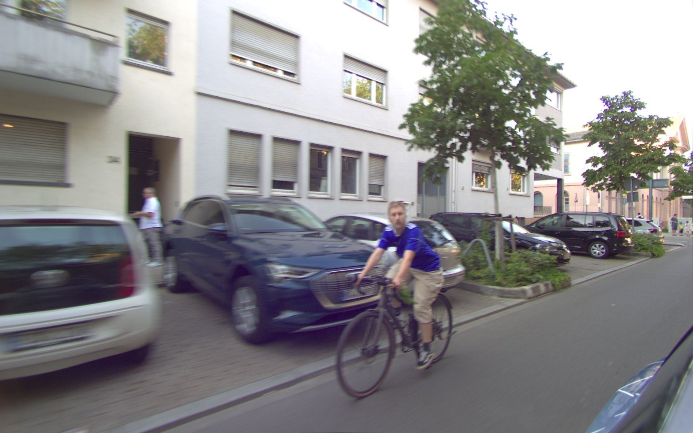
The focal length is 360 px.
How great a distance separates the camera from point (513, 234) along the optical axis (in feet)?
32.4

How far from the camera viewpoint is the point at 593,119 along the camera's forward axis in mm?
16744

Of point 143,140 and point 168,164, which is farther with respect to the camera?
point 143,140

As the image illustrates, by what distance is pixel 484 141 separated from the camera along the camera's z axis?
26.2 feet

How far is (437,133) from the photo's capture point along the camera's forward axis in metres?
8.40

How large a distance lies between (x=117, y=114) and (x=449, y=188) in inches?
528

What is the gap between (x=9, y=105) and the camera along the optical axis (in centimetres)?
699

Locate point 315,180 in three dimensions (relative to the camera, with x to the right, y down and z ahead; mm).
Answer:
(-1152, -1328, 15436)

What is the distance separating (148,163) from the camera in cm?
1117

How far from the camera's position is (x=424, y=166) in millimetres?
8486

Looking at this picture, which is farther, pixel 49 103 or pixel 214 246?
pixel 49 103

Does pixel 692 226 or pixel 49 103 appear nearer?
pixel 49 103

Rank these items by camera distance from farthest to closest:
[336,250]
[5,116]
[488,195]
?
1. [488,195]
2. [5,116]
3. [336,250]

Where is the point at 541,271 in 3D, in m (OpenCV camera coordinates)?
(4.25, 1.22, 7.64)

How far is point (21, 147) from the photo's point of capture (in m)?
7.18

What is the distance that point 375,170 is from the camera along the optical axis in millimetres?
13763

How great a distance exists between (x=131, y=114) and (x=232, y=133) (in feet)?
8.26

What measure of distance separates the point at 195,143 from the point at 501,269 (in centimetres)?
790

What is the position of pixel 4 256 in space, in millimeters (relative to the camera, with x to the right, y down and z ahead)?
(-2617, 327, 2779)

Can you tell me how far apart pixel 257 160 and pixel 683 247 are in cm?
2037

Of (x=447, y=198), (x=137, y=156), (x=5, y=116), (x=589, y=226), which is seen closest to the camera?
(x=5, y=116)

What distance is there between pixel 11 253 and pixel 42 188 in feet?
19.0

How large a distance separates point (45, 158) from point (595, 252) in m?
16.5
